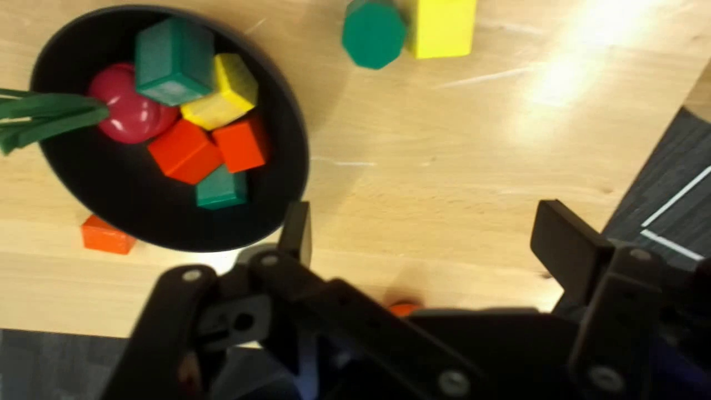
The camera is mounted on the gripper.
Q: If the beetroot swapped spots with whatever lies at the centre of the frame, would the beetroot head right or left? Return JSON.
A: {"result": "right"}
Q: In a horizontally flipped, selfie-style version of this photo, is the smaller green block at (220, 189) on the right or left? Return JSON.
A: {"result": "right"}
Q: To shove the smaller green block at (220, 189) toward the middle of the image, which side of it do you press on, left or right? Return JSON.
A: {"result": "left"}
